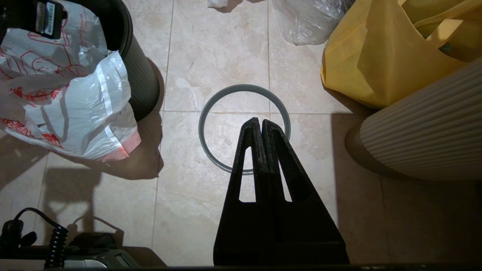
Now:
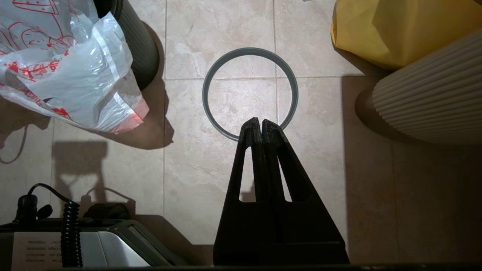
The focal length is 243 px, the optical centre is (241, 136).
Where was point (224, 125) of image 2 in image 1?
[218, 157]
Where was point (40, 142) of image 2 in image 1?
[32, 168]
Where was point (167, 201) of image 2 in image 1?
[157, 232]
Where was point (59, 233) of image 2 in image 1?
[43, 261]
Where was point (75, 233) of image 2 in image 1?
[60, 260]
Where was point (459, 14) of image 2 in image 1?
[430, 62]
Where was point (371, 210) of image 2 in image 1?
[364, 247]
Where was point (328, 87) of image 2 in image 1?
[319, 123]
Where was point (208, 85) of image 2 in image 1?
[205, 117]
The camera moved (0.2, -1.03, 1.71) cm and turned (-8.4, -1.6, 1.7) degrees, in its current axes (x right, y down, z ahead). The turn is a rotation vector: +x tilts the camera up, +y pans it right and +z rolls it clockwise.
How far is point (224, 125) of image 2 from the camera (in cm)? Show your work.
Same point in image 1: (218, 157)
Lens distortion: small
Without the rotation = (218, 157) rotated by (8.4, 1.6, -1.7) degrees = (225, 122)
Shift in y = 122 - 125 = -3 px, too small to triangulate
Estimated depth ~ 64.2 cm
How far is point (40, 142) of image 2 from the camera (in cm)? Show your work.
Same point in image 1: (32, 168)
Lens distortion: small
Without the rotation = (32, 168) rotated by (8.4, 1.6, -1.7) degrees = (46, 138)
Shift in x = 46 - 40 = 6 px, too small to triangulate
Estimated depth ~ 64.6 cm
